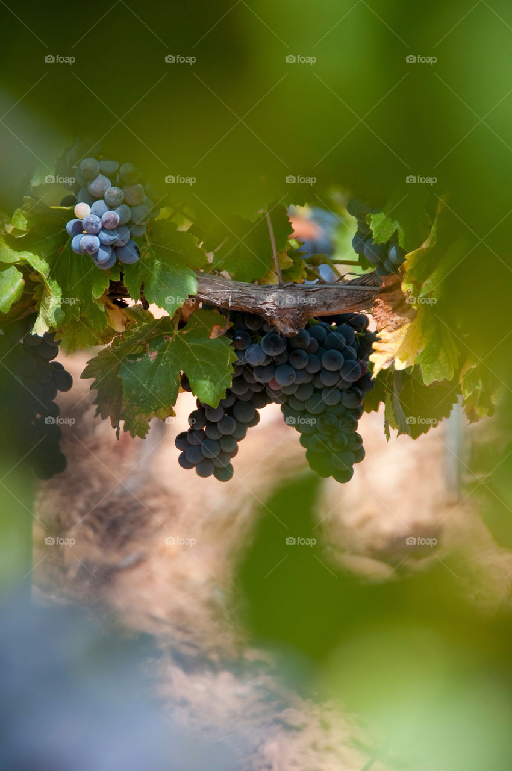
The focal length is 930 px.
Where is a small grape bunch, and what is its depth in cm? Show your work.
Position in the image: (109, 212)
Edge pixels: (107, 269), (111, 160)
Span in pixels = √((111 - 107)² + (269 - 160)²) = 109 px
True span ≈ 7.2 cm
Depth = focal length × true span / span in pixels = 930 × 7.2 / 109 = 61.4 cm
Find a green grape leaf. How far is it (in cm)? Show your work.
Position in the image: (159, 369)
Edge pixels: (96, 399), (228, 340)
Span in pixels = √((228 - 96)² + (399 - 340)²) = 145 px
True span ≈ 10.6 cm
Depth = focal length × true span / span in pixels = 930 × 10.6 / 145 = 68.0 cm
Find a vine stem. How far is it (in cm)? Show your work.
Position in the image: (274, 248)
Edge pixels: (267, 211), (280, 284)
Span in pixels = √((280 - 267)² + (284 - 211)²) = 74 px
True span ≈ 5.3 cm
Depth = focal length × true span / span in pixels = 930 × 5.3 / 74 = 66.6 cm
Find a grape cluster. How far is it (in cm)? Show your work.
Position in the image: (293, 384)
Edge pixels: (179, 449), (370, 350)
Span in pixels = √((370 - 179)² + (449 - 350)²) = 215 px
True span ≈ 17.3 cm
Depth = focal length × true span / span in pixels = 930 × 17.3 / 215 = 74.8 cm
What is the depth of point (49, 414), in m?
0.803
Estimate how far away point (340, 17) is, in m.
0.562
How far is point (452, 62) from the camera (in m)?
0.555
